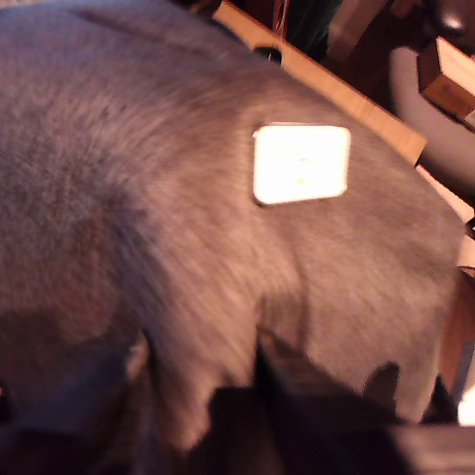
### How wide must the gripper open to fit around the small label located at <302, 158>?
I'd put it at 22 millimeters.

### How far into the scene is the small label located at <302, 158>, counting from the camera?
It's roughly 132 millimeters from the lens.

